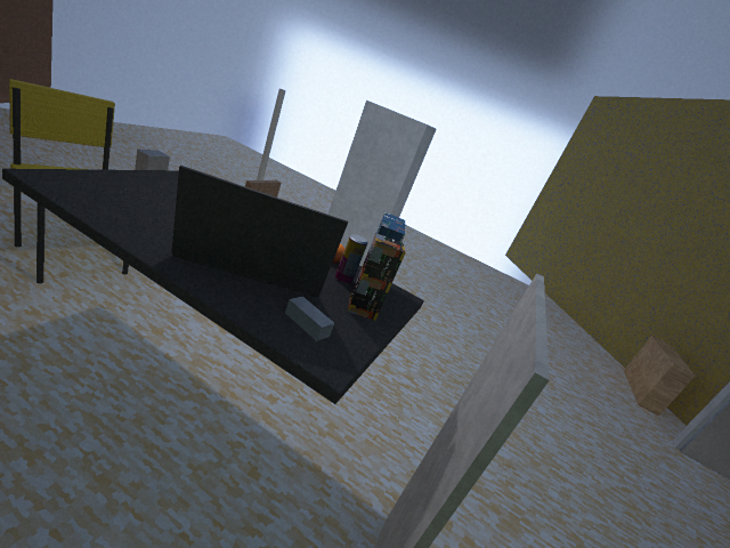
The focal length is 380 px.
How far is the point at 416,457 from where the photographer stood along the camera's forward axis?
5.699 feet

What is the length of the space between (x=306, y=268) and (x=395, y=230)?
245 mm

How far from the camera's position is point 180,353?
1.778 meters

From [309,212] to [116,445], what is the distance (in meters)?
1.156

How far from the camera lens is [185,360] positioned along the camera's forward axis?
1751 mm

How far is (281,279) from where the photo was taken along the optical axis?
2.947 ft

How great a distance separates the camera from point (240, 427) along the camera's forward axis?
154.0cm

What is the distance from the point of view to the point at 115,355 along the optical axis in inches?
64.30

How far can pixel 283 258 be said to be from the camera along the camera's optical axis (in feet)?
2.832

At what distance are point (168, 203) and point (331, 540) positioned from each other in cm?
122.1

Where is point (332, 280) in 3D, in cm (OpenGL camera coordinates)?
(-9.1, -1.8, -104.8)

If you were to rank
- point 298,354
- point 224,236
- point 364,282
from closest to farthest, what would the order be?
1. point 298,354
2. point 224,236
3. point 364,282

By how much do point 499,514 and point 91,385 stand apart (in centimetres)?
176.2

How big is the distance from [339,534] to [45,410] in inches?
44.16

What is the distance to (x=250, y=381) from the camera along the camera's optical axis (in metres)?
1.777

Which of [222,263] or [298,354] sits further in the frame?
[222,263]

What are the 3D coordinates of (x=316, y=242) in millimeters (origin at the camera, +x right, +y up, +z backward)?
(-108, 70, -837)

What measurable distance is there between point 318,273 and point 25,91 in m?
1.902

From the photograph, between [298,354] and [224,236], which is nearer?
[298,354]

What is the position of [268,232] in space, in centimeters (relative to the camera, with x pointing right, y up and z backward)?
(-21.1, 9.1, -82.2)

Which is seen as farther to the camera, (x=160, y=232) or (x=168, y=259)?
(x=160, y=232)

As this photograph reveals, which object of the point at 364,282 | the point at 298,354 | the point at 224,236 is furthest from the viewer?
the point at 364,282

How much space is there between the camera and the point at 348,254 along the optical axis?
101.8 cm
